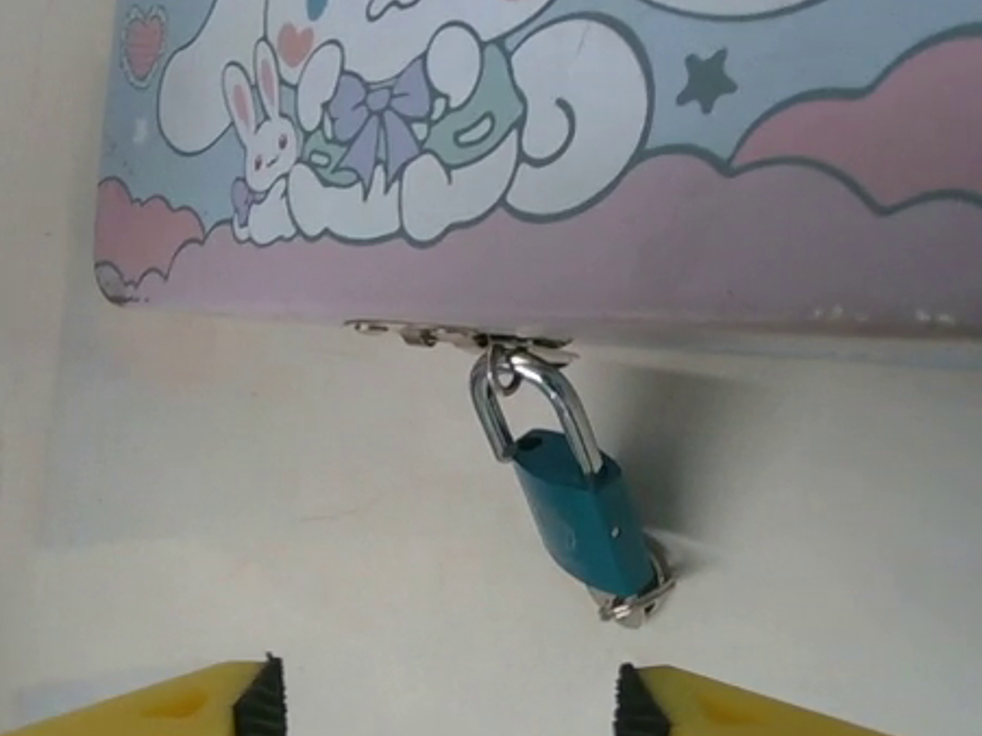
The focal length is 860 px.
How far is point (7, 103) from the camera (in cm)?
45.6
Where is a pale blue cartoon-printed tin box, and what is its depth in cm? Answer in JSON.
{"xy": [756, 114], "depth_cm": 7.2}
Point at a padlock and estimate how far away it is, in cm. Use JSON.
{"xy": [571, 480], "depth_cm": 14.1}
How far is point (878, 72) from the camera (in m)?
0.07
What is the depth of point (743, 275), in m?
0.07
